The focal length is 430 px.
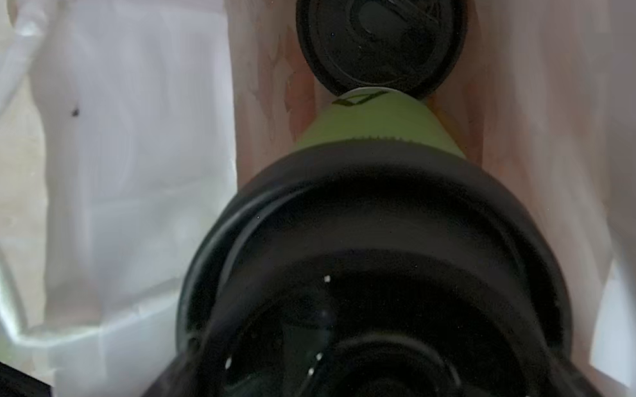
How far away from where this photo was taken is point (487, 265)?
79mm

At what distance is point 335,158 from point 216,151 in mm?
61

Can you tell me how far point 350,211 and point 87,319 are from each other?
72mm

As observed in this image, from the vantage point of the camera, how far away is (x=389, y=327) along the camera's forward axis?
0.08 m

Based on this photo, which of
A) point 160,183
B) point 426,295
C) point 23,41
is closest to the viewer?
point 426,295

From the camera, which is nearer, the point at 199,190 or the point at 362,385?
the point at 362,385

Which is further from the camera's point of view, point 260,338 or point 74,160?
point 74,160

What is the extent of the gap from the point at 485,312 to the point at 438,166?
0.03 metres

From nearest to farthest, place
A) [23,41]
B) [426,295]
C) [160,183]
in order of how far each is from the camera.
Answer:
[426,295]
[23,41]
[160,183]

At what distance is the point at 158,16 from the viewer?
0.389 feet

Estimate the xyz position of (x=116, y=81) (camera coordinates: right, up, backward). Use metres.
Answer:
(-0.051, 0.029, -0.114)

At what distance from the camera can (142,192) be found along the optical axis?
123 mm

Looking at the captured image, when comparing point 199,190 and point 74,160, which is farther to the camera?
point 199,190

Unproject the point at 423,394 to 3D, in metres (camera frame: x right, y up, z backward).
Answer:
(0.020, -0.032, -0.084)

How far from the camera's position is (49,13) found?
100 mm

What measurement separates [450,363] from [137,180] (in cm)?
8.8

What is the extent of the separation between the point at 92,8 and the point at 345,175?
76 mm

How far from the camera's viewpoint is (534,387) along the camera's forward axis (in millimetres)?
82

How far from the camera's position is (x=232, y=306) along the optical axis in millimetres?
83

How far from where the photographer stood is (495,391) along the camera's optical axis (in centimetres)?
8.3

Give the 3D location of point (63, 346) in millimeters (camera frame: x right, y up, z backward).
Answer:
(-57, -30, -114)

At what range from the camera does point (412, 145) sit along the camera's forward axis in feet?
0.28
